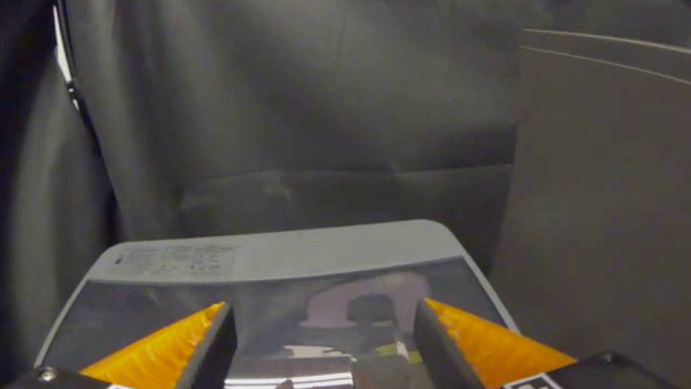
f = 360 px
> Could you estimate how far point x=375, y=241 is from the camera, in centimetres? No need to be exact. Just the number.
34
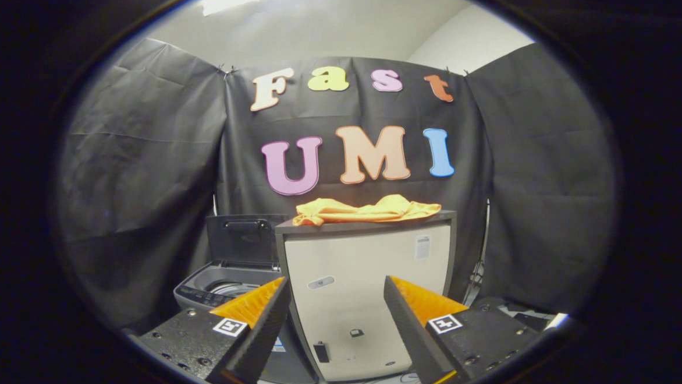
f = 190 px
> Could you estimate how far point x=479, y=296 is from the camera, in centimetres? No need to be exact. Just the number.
86
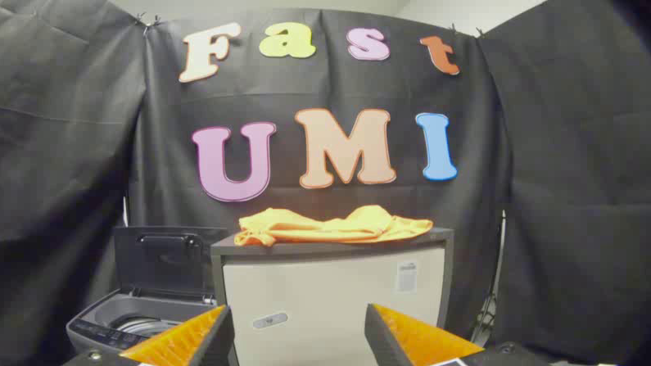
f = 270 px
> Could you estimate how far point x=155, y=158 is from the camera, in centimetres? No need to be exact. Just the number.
83
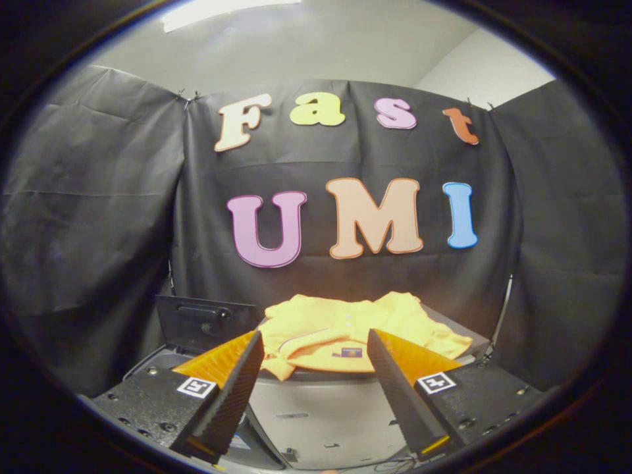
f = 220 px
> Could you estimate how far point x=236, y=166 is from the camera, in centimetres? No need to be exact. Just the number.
76
